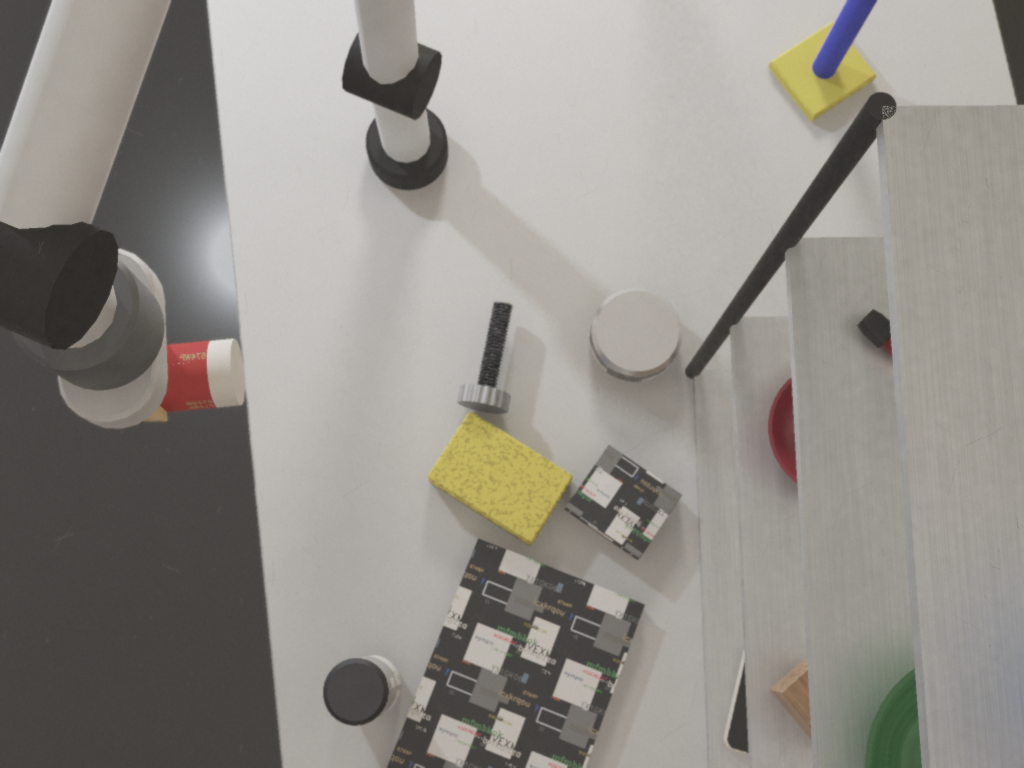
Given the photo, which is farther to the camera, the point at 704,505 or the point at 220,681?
the point at 220,681

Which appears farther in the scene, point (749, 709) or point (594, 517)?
point (594, 517)

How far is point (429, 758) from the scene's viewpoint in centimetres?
108.6

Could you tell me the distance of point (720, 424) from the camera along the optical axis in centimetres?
115.3

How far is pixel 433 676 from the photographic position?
1.10 metres

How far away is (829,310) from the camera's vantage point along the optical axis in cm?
76.7

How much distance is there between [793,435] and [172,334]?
1296 mm

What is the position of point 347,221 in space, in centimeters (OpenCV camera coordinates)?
(-16.1, -15.9, 120.1)

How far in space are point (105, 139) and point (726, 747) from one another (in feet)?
2.58

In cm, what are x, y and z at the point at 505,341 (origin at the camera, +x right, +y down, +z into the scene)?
(-0.6, -4.0, 115.4)

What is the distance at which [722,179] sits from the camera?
121.2 cm

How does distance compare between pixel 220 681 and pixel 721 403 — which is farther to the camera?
pixel 220 681

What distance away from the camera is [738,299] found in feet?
2.98

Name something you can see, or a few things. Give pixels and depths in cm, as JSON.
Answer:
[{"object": "can", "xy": [361, 689], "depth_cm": 98.3}, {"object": "box", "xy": [623, 502], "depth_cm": 112.1}]

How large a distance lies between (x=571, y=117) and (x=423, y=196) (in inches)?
6.61

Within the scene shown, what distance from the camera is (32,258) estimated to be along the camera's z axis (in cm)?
54.2

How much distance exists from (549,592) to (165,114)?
1.30 m

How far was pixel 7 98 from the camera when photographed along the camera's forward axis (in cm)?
206.6
